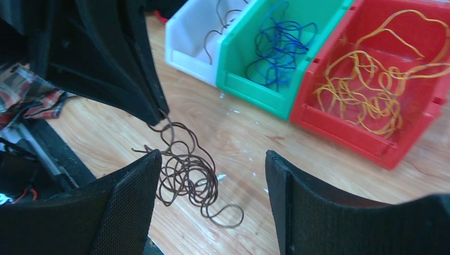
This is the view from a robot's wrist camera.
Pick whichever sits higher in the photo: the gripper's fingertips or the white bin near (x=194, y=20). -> The white bin near (x=194, y=20)
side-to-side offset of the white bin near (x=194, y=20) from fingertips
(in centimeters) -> Left by 4.5 cm
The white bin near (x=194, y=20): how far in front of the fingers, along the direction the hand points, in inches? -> Approximately 12.4 in
